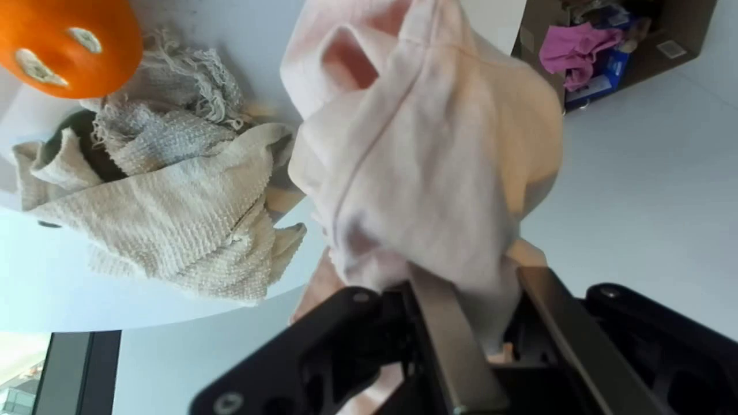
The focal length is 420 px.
**Question:** How far is pixel (x=81, y=362) to pixel (x=417, y=51) (mm)?
**Answer:** ~1657 mm

**Question:** Let me know the depth of pixel (x=91, y=350). (in mm)
**Answer:** ~1388 mm

**Question:** Compute the depth of pixel (x=192, y=110) in camera coordinates. (in mm)
**Answer:** ~306 mm

**Question:** As seen in the photo, which lies farther from the camera: pixel (x=81, y=362) or pixel (x=417, y=51)?
**Answer:** pixel (x=81, y=362)

**Question:** camera to pixel (x=140, y=159) distance pls
(in mm)
**Answer:** ~304 mm

**Question:** Compare the depth of pixel (x=557, y=43) and pixel (x=355, y=146); which is closer to the camera?
**Answer:** pixel (x=355, y=146)

**Question:** Can you estimate how far pixel (x=355, y=146) is from pixel (x=91, y=350) (mm)?
**Answer:** ~1629 mm

